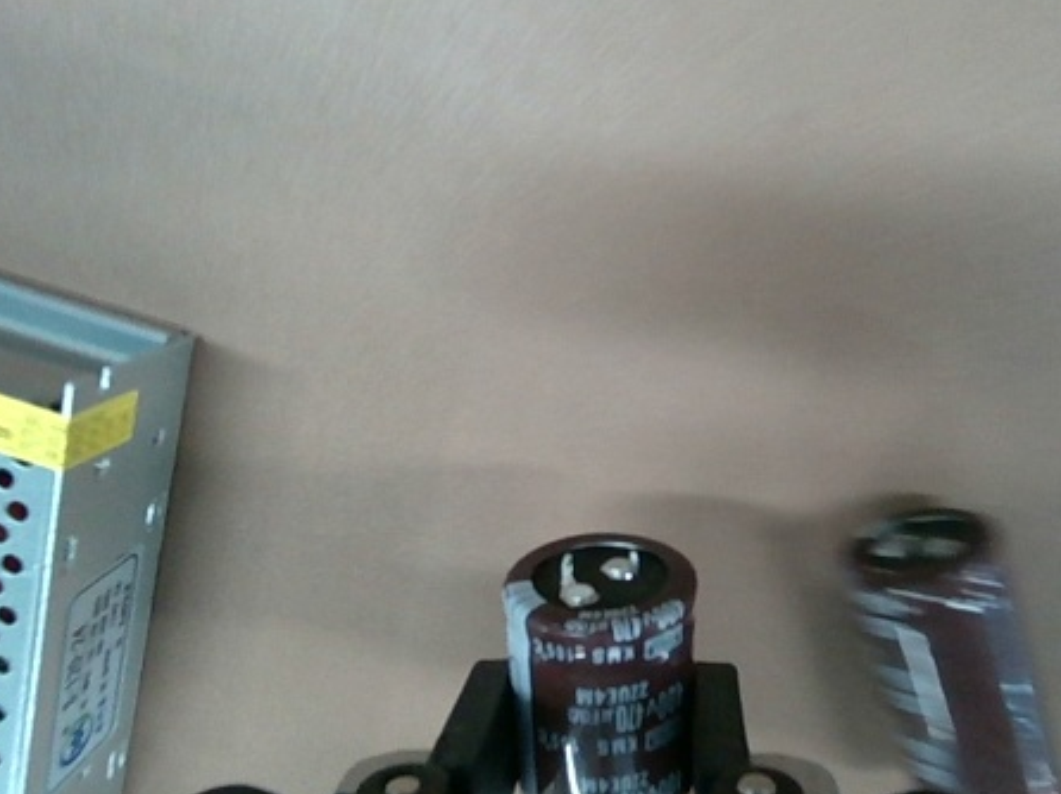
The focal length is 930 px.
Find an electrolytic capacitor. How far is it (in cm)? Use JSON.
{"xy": [598, 702], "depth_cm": 13.6}
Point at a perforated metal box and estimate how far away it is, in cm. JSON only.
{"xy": [10, 607], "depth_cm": 16.3}
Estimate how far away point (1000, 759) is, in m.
0.172
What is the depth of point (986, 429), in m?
0.182
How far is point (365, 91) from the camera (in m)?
0.171
